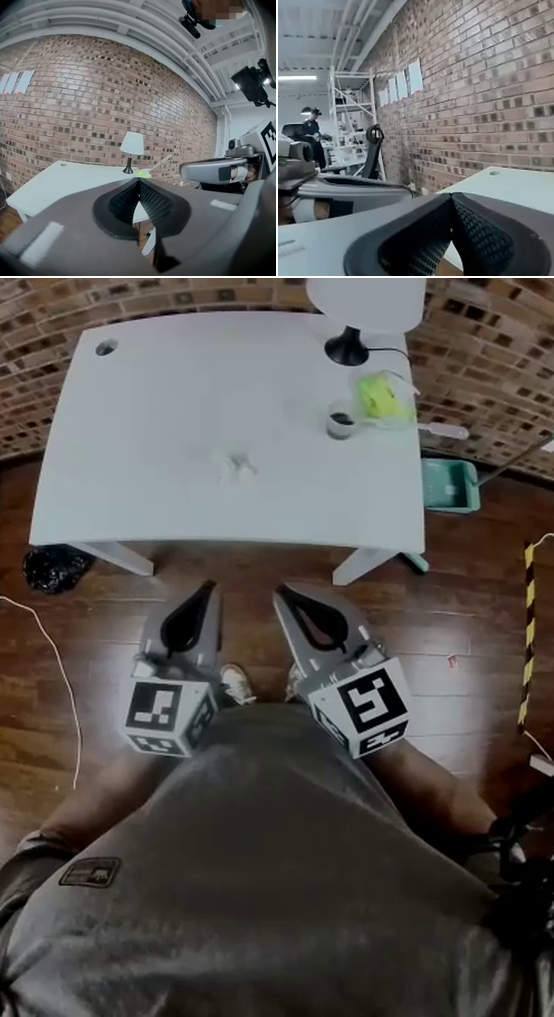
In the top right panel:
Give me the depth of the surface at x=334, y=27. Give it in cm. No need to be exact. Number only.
279
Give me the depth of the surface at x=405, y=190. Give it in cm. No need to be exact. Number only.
16
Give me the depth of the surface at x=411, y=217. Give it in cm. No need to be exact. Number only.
9
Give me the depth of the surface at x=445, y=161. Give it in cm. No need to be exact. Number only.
131
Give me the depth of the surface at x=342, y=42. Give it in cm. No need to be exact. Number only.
282
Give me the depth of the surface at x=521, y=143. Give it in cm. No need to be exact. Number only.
73
